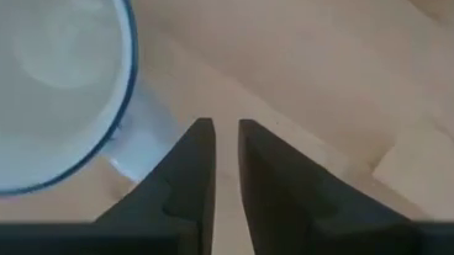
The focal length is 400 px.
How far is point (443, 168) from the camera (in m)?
0.24
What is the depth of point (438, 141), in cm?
23.6
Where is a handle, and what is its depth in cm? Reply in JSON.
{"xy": [143, 139], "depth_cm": 22.0}
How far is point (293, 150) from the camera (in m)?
0.08
